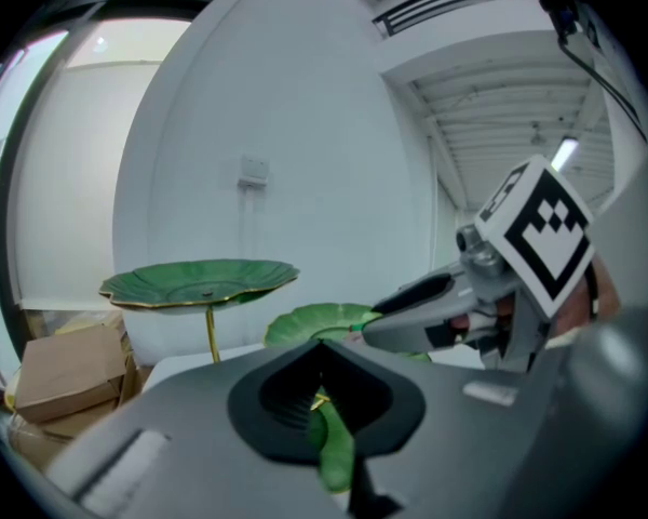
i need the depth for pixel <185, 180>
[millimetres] around 316 millimetres
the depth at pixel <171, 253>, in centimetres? around 31.6 centimetres
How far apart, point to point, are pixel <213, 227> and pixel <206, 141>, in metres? around 0.251 metres
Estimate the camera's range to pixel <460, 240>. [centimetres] around 11.7 centimetres
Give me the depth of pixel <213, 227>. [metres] around 0.386 metres
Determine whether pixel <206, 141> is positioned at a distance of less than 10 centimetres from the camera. no
